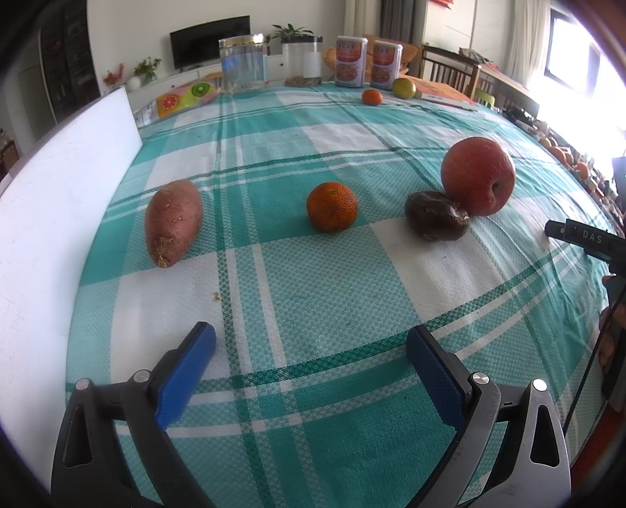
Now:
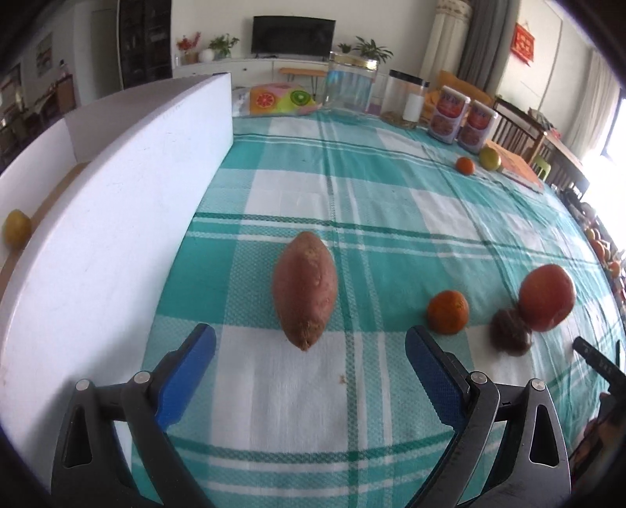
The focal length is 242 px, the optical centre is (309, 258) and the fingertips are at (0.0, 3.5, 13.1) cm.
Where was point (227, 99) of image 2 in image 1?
[127, 108]
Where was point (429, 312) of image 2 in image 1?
[308, 213]
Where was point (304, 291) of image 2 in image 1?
[156, 215]
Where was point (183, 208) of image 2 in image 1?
[95, 200]
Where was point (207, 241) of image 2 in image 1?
[116, 221]
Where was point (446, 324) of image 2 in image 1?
[325, 216]
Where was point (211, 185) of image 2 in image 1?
[122, 181]
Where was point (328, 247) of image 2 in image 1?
[209, 191]
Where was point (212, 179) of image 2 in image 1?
[123, 177]
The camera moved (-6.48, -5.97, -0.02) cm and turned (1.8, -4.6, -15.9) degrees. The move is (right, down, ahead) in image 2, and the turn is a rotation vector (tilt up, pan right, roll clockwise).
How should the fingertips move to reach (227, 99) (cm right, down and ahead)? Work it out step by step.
Match in image 1: (127, 108)
Lens distortion: too large to triangulate
Estimated depth ≈ 22.0 cm
Right of the camera ≈ -9.3 cm
Down from the camera ≈ -18.1 cm
From the fingertips = (right, down, depth) - fingertips = (-9.3, -18.1, 22.0) - (0.0, 3.5, 13.1) = (-9.3, -21.6, 8.9) cm
Would closing now pinch that exact spot? no
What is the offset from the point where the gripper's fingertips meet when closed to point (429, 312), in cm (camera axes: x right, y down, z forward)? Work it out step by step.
Match in image 1: (308, 213)
Lens distortion: too large to triangulate
Estimated depth ≈ 15.2 cm
Right of the camera ≈ 8.3 cm
Down from the camera ≈ 3.7 cm
From the fingertips = (right, down, depth) - fingertips = (8.3, 3.7, 15.2) - (0.0, 3.5, 13.1) = (8.3, 0.2, 2.1) cm
Would closing now pinch that exact spot? no
